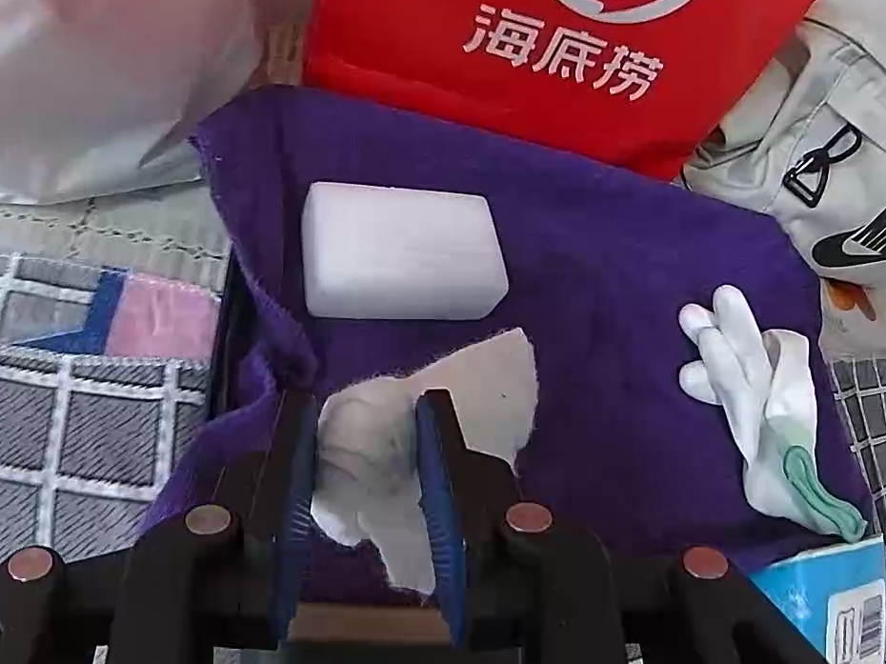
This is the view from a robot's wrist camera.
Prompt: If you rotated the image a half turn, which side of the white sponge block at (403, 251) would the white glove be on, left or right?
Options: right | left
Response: left

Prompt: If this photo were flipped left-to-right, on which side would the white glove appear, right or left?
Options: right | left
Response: left

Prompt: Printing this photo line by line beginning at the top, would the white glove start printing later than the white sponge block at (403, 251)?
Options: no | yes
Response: yes

